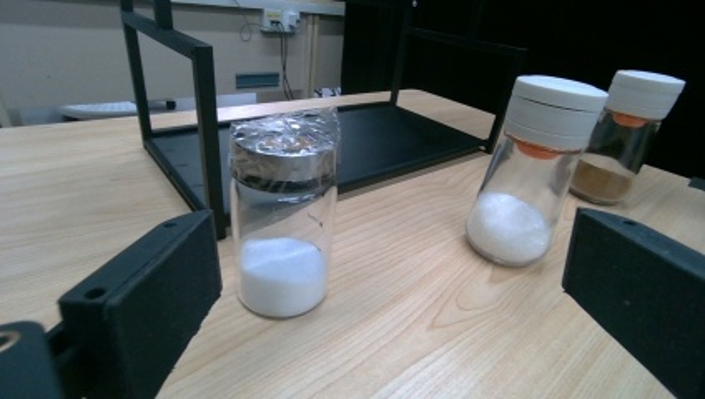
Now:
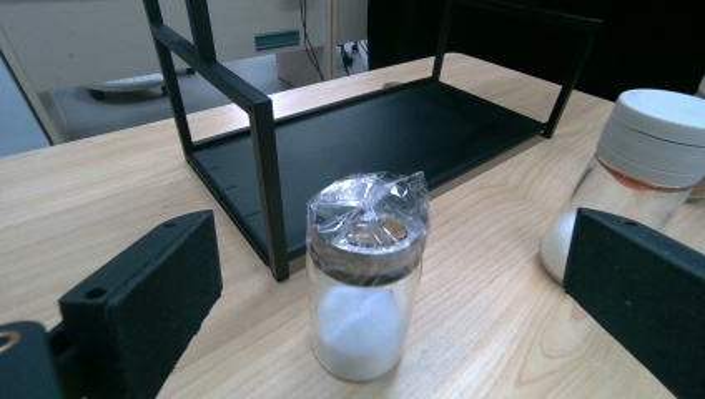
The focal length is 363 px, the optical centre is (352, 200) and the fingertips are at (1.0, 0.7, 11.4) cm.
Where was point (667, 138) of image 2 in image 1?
[554, 104]
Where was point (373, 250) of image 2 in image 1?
[282, 154]
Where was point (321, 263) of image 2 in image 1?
[237, 171]
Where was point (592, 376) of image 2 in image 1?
[500, 324]
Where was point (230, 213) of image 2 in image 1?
[177, 186]
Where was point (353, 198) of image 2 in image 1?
[274, 126]
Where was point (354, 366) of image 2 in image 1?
[274, 301]
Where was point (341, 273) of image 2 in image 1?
[253, 177]
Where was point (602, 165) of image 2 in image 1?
[510, 138]
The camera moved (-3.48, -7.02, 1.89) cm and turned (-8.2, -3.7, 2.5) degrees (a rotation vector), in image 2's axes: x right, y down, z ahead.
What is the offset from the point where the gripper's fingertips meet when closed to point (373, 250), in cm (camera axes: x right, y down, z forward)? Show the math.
Match in image 1: (282, 154)
Lens distortion: small
Without the rotation = (282, 154) rotated by (8.2, 3.7, -2.5) degrees = (301, 103)
Disparity in y = 103 - 250 = -147 px
Pixels from centre = 103 - 200 = -97 px
Depth = (focal length × move down - pixels from centre × move ahead) / disparity = (363 × (-7.02) - (-97) × 1.89) / (-147) = (-2548.26 - (-183.33)) / (-147) = -2364.93 / (-147) = 16.1 cm
Right of the camera = (x - centre x) × depth / focal length = (373 - 352) × 16.1 / 363 = 0.9 cm
Down from the camera = (y - centre y) × depth / focal length = (250 - 200) × 16.1 / 363 = 2.2 cm
Offset = (right, down, depth) - fingertips = (0.9, 2.2, 16.1) - (1.0, 0.7, 11.4) = (-0.1, 1.5, 4.7) cm
If I closed now, would that point be between the fingertips? no
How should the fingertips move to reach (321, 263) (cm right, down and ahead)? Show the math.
Match in image 1: (237, 171)
Lens distortion: small
Without the rotation = (237, 171) rotated by (8.2, 3.7, -2.5) degrees = (258, 123)
Disparity in y = 123 - 263 = -140 px
Pixels from centre = 123 - 200 = -77 px
Depth = (focal length × move down - pixels from centre × move ahead) / disparity = (363 × (-7.02) - (-77) × 1.89) / (-140) = (-2548.26 - (-145.53)) / (-140) = -2402.73 / (-140) = 17.2 cm
Right of the camera = (x - centre x) × depth / focal length = (321 - 352) × 17.2 / 363 = -1.5 cm
Down from the camera = (y - centre y) × depth / focal length = (263 - 200) × 17.2 / 363 = 3.0 cm
Offset = (right, down, depth) - fingertips = (-1.5, 3.0, 17.2) - (1.0, 0.7, 11.4) = (-2.5, 2.3, 5.8) cm
If I closed now, would that point be between the fingertips? no
